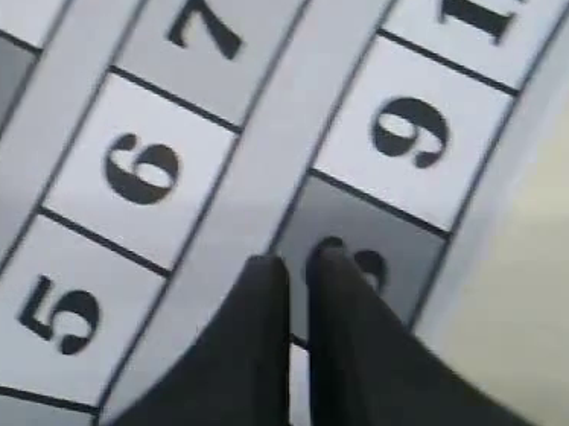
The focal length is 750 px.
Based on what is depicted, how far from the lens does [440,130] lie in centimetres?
21.9

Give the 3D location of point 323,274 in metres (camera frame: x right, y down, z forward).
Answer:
(0.005, 0.009, 0.107)

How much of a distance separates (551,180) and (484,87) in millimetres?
33

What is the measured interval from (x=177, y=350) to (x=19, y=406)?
0.048m

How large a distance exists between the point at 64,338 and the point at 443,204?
0.383 ft

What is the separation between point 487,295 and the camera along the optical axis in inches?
8.64

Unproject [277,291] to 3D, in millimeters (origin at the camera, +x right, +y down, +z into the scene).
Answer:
(-1, 10, 103)

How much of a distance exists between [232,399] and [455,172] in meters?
0.156

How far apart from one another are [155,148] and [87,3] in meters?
0.049

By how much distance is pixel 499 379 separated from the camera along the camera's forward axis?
220 mm

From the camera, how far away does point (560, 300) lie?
0.219m

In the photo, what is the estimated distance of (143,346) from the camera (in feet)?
0.729

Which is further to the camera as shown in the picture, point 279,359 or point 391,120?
point 391,120

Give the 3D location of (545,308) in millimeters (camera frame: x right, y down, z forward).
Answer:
(74, 26, 219)

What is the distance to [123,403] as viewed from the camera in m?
0.222

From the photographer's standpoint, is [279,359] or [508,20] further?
[508,20]

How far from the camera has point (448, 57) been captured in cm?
21.9

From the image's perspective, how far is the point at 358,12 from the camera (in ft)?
0.721

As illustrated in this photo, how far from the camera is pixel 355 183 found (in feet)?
0.722
